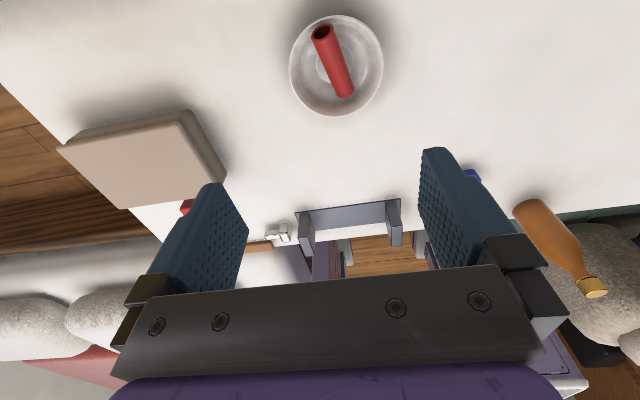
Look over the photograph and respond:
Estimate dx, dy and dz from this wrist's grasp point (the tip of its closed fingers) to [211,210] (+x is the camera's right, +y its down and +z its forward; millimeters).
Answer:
(-50, 7, -17)

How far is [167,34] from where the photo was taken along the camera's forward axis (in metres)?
0.294

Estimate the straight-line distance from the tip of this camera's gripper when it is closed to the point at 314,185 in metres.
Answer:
0.317

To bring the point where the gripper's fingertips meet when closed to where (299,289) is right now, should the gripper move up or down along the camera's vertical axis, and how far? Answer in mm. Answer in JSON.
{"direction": "down", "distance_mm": 26}

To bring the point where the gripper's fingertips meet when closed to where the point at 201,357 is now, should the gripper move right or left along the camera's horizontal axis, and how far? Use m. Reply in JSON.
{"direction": "left", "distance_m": 0.029}

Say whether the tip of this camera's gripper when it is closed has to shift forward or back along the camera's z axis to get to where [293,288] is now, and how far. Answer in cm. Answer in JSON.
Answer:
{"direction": "back", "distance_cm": 6.4}

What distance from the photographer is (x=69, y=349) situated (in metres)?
1.210

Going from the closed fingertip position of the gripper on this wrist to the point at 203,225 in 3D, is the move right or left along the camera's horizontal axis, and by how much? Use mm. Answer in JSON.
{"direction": "left", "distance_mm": 50}

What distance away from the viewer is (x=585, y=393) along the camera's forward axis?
8.452ft

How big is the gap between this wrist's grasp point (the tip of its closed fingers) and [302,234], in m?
0.325

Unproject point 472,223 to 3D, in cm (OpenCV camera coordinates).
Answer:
(4.7, 0.7, 7.9)

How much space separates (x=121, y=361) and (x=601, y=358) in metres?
3.340

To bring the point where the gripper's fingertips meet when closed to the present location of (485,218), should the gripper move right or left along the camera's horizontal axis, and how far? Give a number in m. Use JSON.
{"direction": "right", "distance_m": 0.049}

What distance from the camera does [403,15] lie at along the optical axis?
28.0cm

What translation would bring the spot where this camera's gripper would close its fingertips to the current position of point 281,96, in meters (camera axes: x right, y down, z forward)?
(-0.053, -0.135, 0.210)

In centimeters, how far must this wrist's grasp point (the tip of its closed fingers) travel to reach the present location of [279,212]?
37.3

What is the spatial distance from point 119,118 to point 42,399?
2903 mm

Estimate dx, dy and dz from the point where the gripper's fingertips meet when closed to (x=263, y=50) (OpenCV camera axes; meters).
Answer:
(-0.069, -0.175, 0.173)

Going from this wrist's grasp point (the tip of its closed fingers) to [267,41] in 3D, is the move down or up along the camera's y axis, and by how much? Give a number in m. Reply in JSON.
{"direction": "up", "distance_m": 0.181}

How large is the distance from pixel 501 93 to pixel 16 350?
6.486 ft
